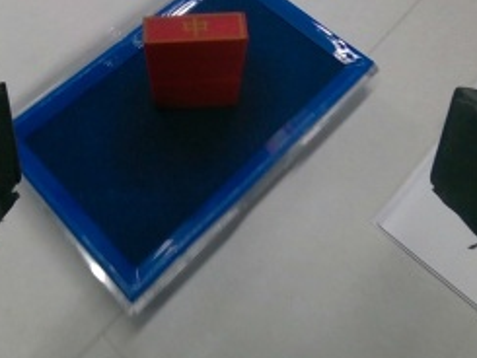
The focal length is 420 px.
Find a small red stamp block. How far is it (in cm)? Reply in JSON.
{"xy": [195, 43], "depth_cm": 13.1}
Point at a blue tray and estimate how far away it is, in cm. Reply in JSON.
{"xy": [143, 172], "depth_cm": 15.7}
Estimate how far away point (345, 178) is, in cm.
17.1
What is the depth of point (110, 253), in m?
0.14
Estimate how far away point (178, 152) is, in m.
0.16
